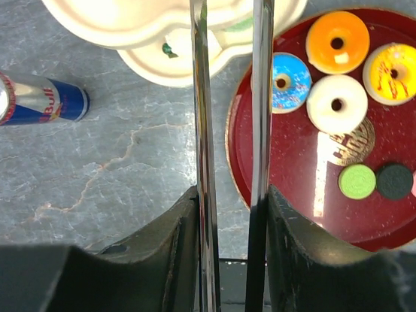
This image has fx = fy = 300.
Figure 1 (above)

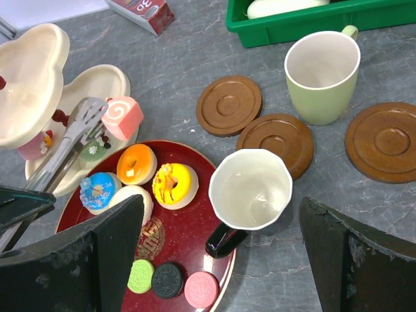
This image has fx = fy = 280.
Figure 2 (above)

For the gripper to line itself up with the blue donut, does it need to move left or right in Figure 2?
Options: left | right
left
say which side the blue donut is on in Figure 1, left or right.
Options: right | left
right
